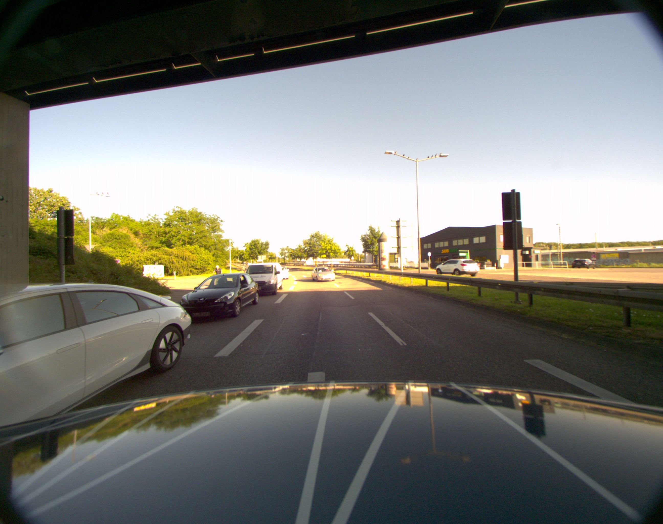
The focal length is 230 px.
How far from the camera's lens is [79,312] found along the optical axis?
2.64 metres

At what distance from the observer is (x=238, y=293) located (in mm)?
7895

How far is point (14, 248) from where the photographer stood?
6.10 meters

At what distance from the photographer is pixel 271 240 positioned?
5629 cm

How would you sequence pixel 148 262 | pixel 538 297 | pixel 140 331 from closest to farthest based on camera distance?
pixel 140 331
pixel 538 297
pixel 148 262

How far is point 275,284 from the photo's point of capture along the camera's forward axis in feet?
42.6

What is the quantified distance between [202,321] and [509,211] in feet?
32.1

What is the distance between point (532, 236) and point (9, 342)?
56.5 meters

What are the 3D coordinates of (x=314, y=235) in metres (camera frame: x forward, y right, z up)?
(59.86, -4.78, 7.37)

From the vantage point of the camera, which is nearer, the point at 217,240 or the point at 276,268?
the point at 276,268

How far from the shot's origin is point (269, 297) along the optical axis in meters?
13.0

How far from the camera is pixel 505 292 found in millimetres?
6678

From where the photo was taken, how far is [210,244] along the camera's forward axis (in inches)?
1952

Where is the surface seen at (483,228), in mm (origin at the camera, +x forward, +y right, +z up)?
(40451, 26212, 6306)

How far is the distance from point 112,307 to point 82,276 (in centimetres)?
1067

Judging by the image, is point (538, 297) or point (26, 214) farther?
point (26, 214)

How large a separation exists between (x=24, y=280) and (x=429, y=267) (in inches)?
1636

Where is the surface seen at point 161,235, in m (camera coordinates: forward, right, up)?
(54.92, -40.51, 6.86)

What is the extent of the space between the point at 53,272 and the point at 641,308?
16.9 metres

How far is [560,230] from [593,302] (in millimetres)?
70003

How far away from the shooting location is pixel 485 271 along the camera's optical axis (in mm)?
18583

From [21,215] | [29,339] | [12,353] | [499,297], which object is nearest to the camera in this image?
[12,353]

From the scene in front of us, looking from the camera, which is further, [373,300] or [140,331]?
[373,300]
